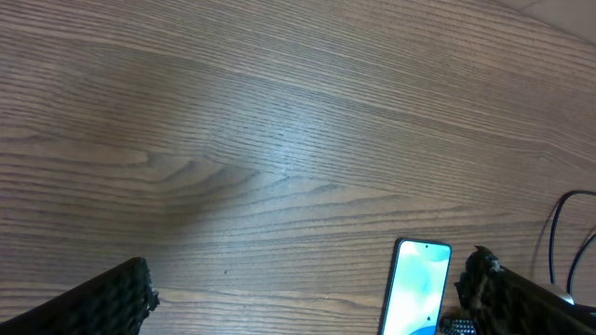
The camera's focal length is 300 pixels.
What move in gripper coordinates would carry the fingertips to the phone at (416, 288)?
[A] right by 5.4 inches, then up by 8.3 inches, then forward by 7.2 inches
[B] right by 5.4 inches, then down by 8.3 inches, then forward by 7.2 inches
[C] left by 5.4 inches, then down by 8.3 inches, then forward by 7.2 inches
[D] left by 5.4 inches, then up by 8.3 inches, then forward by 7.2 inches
[B] right by 5.4 inches, then down by 8.3 inches, then forward by 7.2 inches

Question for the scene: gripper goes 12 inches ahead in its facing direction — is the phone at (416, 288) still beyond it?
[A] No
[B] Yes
[A] No

